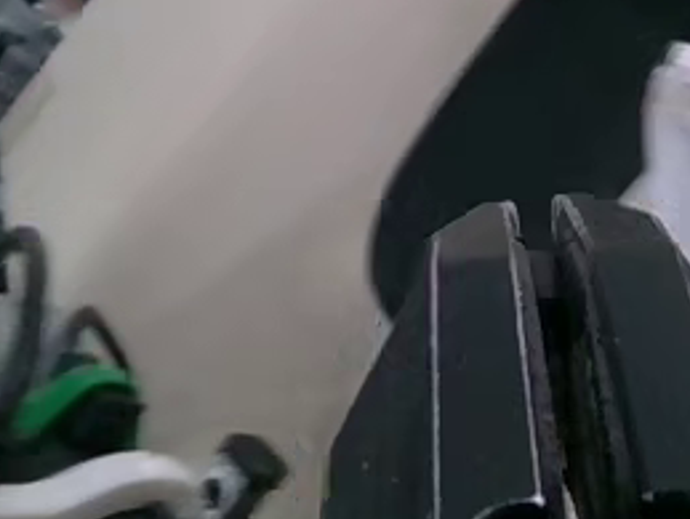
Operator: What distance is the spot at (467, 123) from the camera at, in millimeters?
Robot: 280 millimeters
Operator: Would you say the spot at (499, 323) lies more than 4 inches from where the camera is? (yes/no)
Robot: no
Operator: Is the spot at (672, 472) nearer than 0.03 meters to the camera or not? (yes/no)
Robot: no
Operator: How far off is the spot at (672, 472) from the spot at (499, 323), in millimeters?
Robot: 18 millimeters
